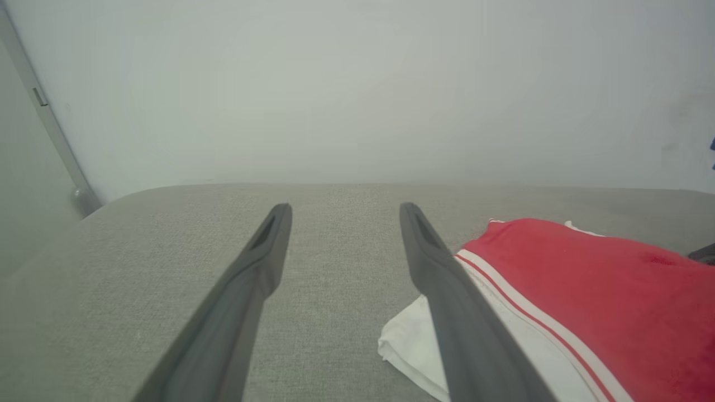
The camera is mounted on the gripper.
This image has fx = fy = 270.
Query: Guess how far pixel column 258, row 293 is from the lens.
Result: 7.2 cm.
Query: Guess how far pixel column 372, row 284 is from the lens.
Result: 24.3 cm.
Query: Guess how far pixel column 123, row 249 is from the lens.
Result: 28.3 cm.
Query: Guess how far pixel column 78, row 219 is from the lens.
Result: 60.3 cm.
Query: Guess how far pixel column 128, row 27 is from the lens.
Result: 47.0 cm.
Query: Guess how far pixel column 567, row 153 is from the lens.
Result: 61.3 cm.
